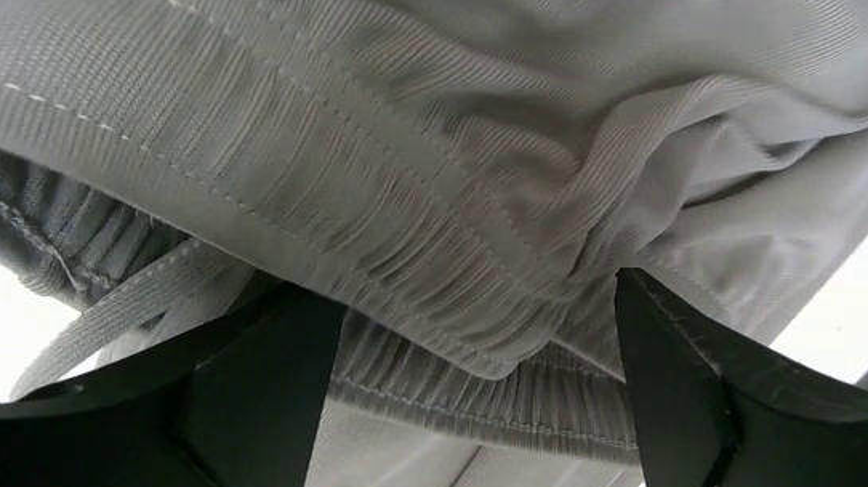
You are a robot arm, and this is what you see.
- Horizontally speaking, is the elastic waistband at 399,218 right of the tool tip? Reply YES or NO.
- NO.
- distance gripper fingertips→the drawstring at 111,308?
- 0.074 m.
